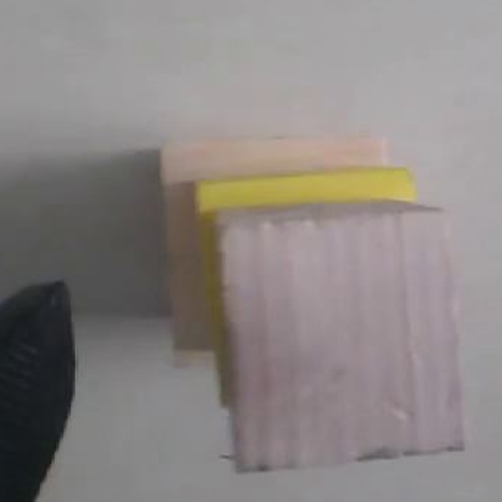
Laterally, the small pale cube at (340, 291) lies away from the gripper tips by 0.007 m to the right.
